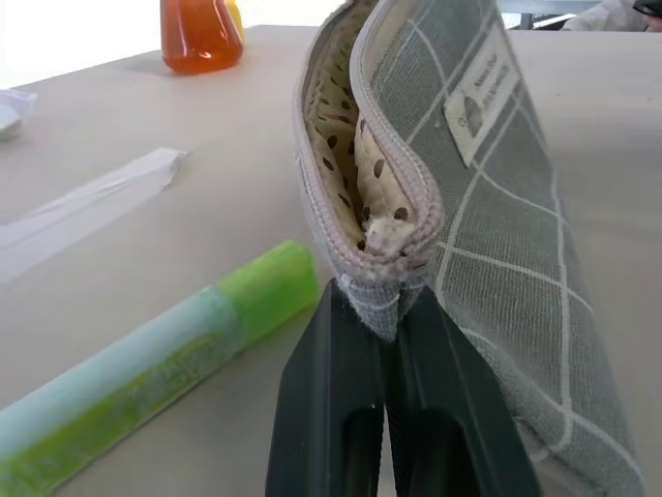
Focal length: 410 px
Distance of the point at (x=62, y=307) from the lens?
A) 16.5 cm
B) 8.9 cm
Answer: A) 16.5 cm
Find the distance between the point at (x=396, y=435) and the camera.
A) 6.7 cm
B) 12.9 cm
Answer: A) 6.7 cm
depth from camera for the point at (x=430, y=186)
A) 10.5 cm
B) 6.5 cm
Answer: B) 6.5 cm
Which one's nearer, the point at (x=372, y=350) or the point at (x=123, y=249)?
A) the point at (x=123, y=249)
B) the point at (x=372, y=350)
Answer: B) the point at (x=372, y=350)
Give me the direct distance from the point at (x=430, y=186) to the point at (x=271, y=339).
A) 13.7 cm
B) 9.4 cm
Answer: B) 9.4 cm
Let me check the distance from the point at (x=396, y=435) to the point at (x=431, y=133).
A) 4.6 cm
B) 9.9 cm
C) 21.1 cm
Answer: B) 9.9 cm
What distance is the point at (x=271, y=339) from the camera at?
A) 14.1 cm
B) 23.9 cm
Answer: A) 14.1 cm
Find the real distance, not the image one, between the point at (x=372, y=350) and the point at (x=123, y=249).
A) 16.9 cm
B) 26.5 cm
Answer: A) 16.9 cm
